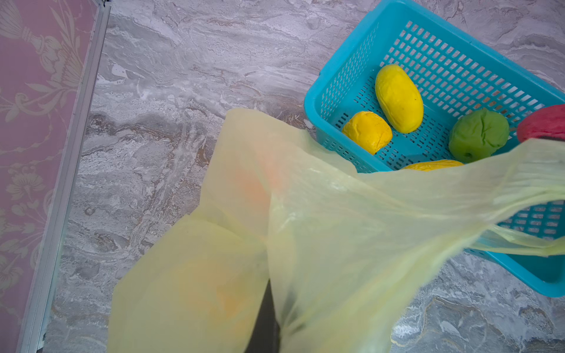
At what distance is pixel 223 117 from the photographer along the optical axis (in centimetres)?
35.0

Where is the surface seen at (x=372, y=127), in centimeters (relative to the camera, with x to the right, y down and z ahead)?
(13.4, -6.3, 28.9)

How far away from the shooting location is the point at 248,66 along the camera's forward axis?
38.2 centimetres

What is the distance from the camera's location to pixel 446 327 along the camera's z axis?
287mm

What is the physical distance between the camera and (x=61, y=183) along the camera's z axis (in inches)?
12.05

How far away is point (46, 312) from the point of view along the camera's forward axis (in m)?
0.26

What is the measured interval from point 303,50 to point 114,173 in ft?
1.31

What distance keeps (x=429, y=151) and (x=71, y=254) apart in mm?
588

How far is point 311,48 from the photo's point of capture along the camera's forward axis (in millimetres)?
404

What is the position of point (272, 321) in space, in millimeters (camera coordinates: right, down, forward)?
(-2, 45, 64)

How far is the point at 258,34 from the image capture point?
1.324ft

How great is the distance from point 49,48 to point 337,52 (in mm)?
492

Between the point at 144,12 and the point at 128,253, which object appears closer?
the point at 128,253

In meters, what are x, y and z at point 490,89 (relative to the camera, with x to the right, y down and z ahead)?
(0.332, -0.123, 0.312)

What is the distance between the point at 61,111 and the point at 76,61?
0.357 feet

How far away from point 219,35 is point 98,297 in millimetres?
453

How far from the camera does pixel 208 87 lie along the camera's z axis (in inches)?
14.34

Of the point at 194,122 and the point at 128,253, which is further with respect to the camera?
the point at 194,122

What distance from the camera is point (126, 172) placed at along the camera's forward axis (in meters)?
0.32

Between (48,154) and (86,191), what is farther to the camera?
(48,154)

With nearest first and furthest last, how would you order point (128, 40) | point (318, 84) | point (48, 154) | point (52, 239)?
point (318, 84), point (52, 239), point (48, 154), point (128, 40)

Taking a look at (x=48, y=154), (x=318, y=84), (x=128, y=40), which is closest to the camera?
(x=318, y=84)

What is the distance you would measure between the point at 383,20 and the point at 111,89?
1.550ft
